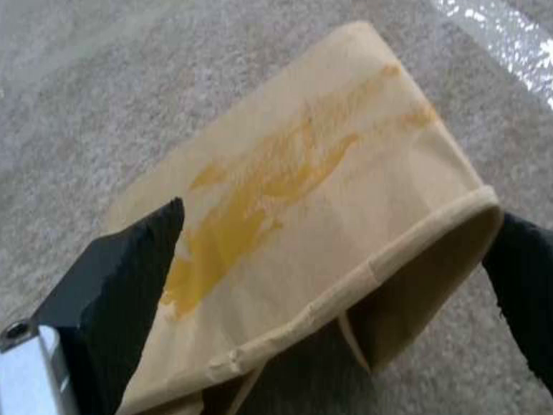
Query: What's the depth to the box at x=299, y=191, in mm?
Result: 105
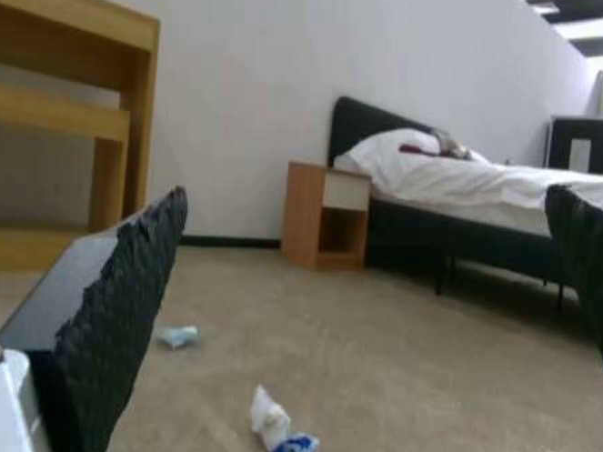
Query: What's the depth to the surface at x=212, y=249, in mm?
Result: 2450
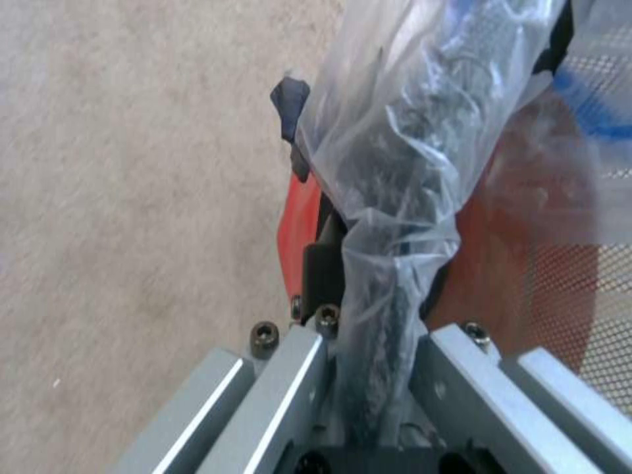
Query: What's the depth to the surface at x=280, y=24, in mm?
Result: 476
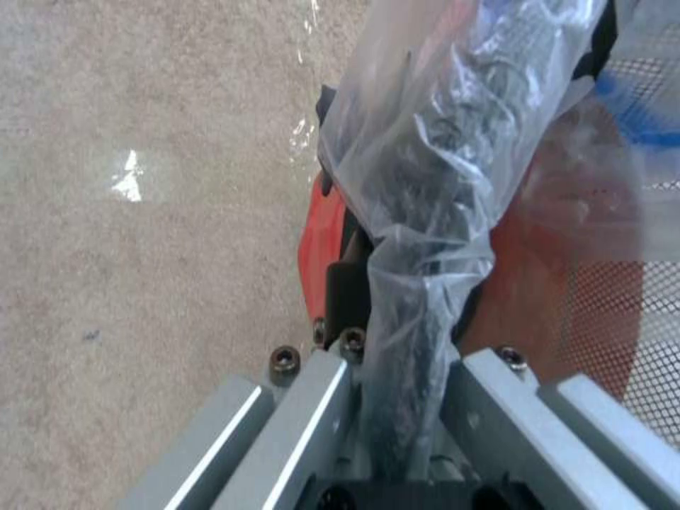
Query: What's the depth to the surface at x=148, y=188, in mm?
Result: 375
